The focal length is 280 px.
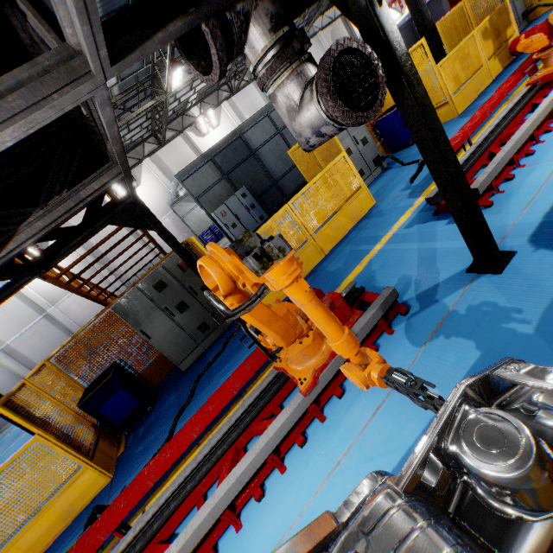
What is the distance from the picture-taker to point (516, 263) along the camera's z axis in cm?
299

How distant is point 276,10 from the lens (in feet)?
7.00

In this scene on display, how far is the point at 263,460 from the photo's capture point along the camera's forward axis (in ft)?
9.21

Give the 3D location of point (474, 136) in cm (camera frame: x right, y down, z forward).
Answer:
(443, -314, 618)

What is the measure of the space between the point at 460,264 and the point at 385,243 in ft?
5.60

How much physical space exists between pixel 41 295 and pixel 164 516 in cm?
2181

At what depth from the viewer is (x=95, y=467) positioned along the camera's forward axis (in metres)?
4.88

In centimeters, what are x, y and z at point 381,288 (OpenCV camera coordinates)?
(158, 18, 417)

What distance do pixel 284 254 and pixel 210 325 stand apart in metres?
5.45

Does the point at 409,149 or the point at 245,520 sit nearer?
the point at 245,520

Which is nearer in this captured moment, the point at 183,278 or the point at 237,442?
the point at 237,442

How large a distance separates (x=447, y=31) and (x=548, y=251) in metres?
11.6

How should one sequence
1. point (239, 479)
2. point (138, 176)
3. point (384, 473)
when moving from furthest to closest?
point (138, 176) > point (239, 479) > point (384, 473)

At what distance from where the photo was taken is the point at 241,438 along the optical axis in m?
3.38

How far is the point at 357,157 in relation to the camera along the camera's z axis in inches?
320

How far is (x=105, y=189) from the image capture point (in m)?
3.41

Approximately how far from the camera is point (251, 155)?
1438 cm

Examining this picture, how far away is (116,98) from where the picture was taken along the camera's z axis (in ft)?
44.2

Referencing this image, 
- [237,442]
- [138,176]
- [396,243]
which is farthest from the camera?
[138,176]

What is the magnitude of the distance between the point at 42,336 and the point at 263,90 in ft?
78.2

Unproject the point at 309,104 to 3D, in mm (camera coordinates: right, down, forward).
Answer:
(268, -1381, 2227)

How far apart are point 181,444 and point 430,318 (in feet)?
10.9

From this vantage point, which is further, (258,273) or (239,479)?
(239,479)
